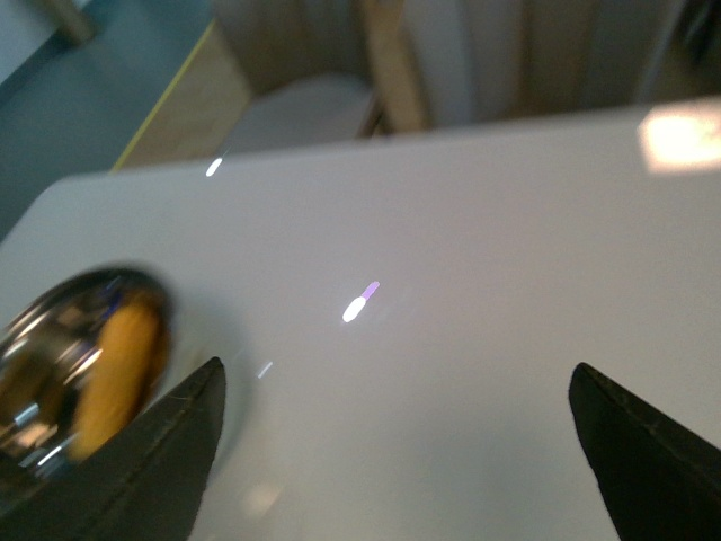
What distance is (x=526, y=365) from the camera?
1.434 ft

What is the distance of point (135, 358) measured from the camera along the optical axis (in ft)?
1.47

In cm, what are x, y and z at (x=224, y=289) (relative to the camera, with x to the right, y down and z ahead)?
(-18.4, 1.8, 60.6)

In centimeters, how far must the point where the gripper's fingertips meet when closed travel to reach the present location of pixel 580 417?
4.1

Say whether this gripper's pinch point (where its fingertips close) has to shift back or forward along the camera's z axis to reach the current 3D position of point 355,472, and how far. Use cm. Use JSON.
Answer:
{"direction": "forward", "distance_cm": 31.7}

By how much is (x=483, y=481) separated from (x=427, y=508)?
5.4cm

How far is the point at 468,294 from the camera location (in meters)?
0.51

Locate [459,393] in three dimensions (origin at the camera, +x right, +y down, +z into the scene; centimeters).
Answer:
(9.6, 11.5, 43.6)

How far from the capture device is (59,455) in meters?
0.42

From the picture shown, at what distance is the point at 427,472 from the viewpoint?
400 mm

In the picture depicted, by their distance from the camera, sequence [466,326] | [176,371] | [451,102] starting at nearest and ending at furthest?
1. [176,371]
2. [466,326]
3. [451,102]

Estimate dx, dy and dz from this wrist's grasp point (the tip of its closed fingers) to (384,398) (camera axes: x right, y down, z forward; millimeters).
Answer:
(16, 101, 353)

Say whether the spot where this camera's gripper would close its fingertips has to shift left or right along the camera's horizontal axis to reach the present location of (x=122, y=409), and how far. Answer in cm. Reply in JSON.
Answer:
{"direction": "left", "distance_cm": 23.4}

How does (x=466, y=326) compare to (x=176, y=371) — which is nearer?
(x=176, y=371)

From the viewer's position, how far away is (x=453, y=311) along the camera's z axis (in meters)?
0.50

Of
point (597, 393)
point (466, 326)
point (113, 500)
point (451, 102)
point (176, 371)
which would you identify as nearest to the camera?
point (113, 500)

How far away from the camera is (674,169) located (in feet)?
1.75

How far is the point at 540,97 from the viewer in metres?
0.97

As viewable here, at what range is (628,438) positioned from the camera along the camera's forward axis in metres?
0.08

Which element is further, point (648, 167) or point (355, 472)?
point (648, 167)

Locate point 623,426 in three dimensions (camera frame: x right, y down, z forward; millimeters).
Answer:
(48, 28, 82)

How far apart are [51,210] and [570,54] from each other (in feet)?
3.46

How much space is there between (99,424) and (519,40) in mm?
958

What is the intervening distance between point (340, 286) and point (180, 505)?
47.9 cm

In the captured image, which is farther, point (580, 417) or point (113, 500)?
point (580, 417)

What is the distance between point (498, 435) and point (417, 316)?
0.15m

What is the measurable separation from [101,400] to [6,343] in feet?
0.43
